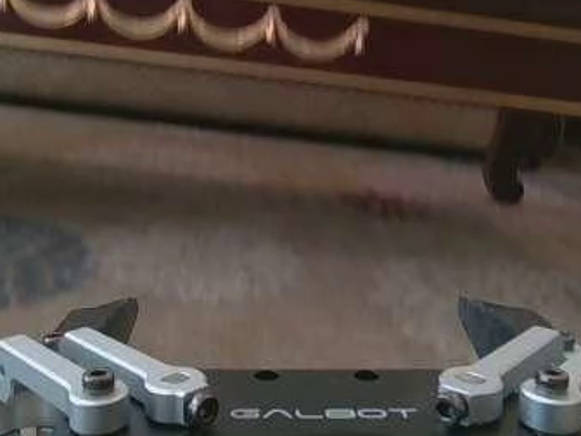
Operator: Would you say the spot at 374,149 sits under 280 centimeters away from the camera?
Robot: yes
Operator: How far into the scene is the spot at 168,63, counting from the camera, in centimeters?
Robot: ~82.5 centimeters
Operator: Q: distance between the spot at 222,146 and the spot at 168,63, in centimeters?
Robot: ~103.7 centimeters
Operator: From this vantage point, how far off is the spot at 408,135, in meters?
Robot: ~2.039 meters
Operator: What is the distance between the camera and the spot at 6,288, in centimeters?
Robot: ~86.3 centimeters
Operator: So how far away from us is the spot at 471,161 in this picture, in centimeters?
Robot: ~212.2 centimeters
